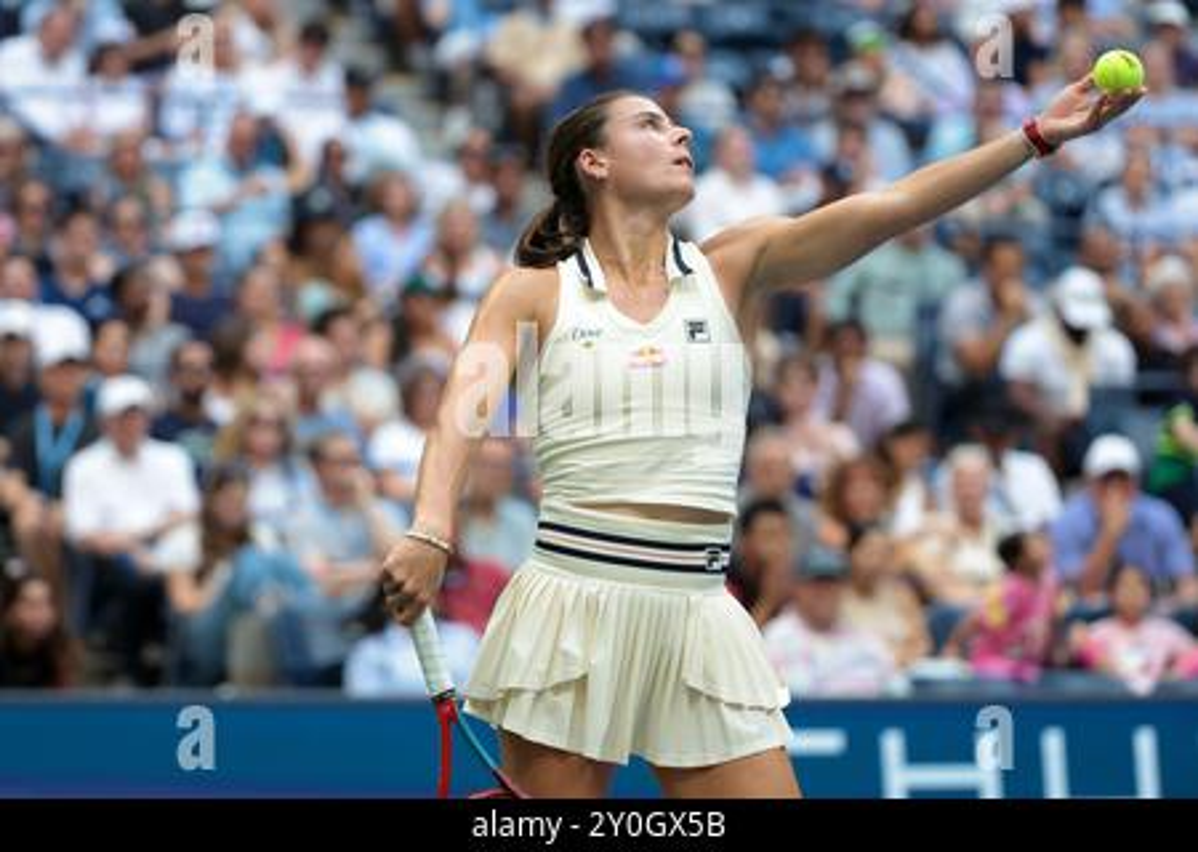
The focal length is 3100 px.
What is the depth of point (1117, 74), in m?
6.816
